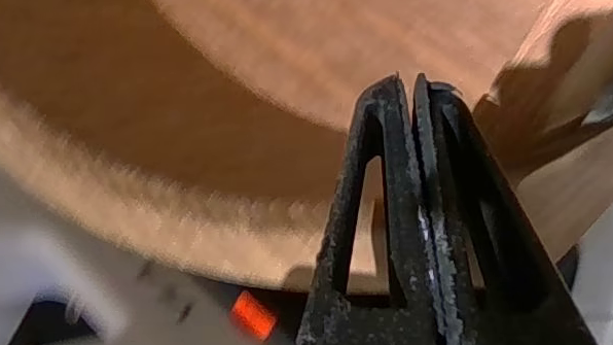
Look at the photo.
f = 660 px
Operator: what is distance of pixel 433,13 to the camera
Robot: Estimated at 7.9 inches.
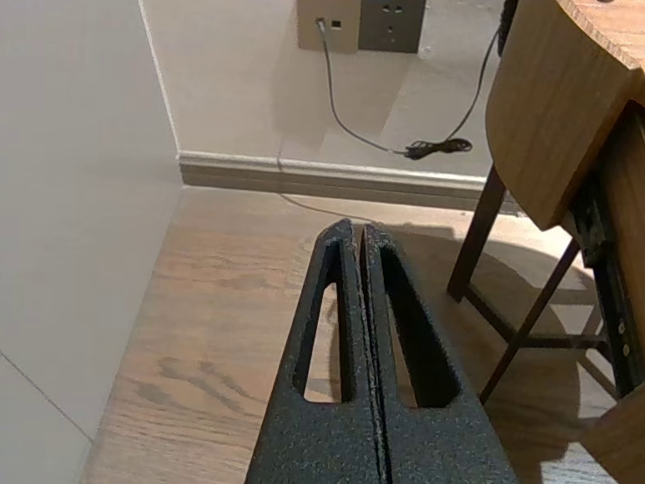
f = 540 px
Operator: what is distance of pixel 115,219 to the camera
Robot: Estimated at 29.6 inches.
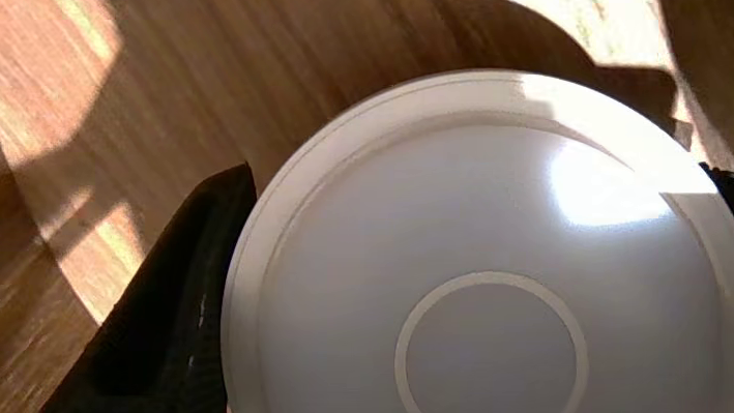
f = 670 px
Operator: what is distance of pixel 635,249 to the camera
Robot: Estimated at 3.1 inches.
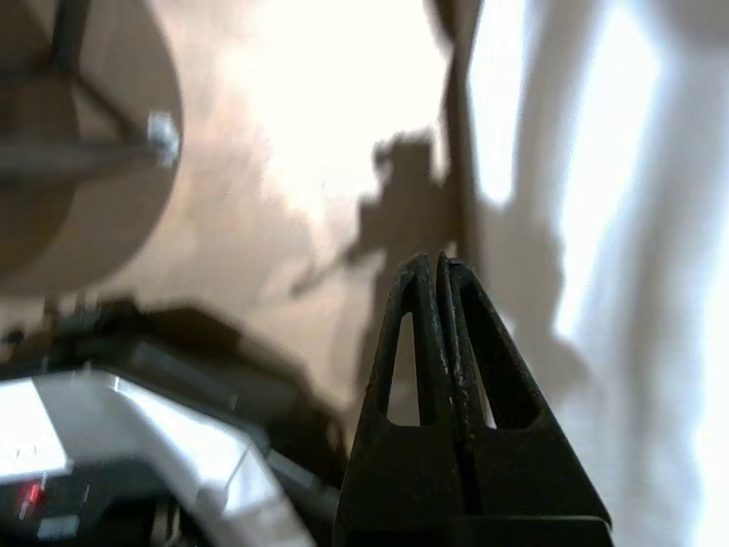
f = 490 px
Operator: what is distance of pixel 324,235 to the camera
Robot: Estimated at 24.2 inches.
